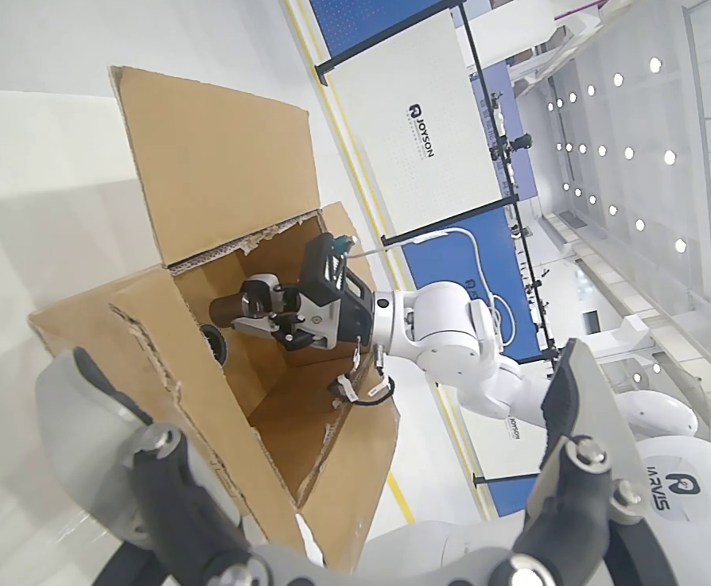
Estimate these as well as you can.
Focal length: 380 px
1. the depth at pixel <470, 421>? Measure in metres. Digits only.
3.700
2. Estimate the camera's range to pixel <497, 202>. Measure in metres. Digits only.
2.994
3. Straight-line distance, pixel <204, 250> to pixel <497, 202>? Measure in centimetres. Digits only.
303.7
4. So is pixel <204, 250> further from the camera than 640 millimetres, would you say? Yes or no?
No
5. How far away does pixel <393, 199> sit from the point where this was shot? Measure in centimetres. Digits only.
321.2
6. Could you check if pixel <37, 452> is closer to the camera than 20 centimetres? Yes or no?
No
